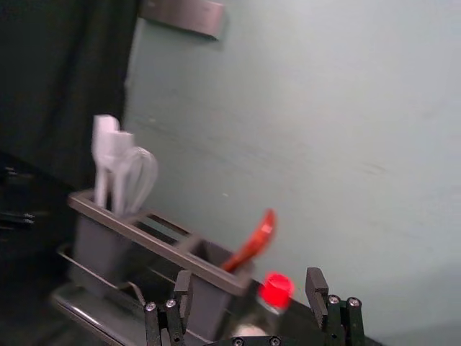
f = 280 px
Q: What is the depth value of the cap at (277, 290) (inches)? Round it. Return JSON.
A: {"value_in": 11}
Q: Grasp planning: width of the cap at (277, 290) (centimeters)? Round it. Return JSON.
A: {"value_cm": 3}
